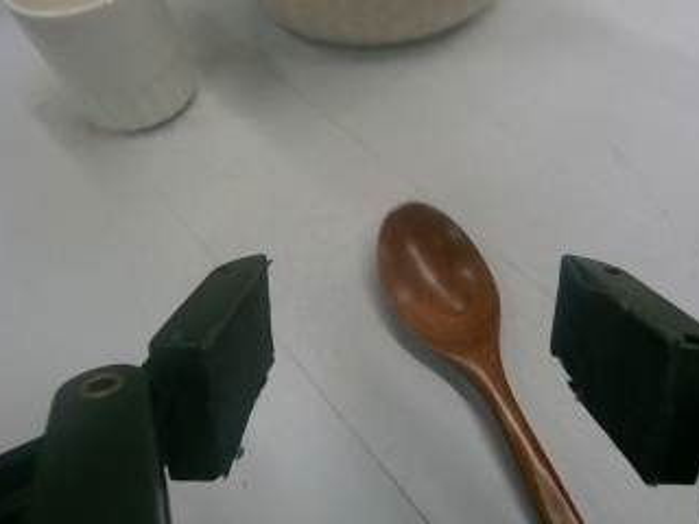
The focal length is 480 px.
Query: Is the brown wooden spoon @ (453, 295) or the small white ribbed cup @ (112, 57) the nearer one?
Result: the brown wooden spoon
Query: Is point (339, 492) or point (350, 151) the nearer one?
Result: point (339, 492)
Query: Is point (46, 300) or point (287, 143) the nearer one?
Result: point (46, 300)
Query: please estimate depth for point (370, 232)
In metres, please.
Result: 0.211 meters
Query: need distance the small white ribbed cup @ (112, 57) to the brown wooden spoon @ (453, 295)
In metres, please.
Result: 0.183 meters
